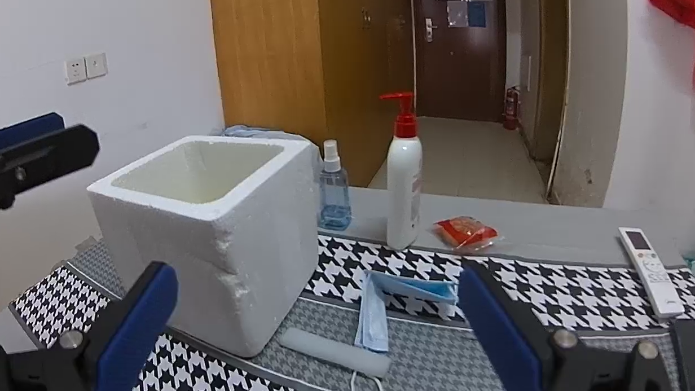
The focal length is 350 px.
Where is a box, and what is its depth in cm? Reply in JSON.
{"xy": [226, 233], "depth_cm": 23.7}
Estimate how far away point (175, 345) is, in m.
0.301
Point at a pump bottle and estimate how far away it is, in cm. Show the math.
Location: (403, 177)
Endpoints: (386, 171), (422, 170)
Size in pixels = √((422 − 386)² + (171 − 170)²) = 36 px
True size ≈ 4.4 cm
Depth = focal length × true size ÷ size in pixels = 350 × 4.4 ÷ 36 = 42.8 cm
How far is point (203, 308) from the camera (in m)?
0.276
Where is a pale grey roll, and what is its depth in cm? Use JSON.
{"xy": [333, 352], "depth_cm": 28.0}
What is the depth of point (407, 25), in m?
3.281
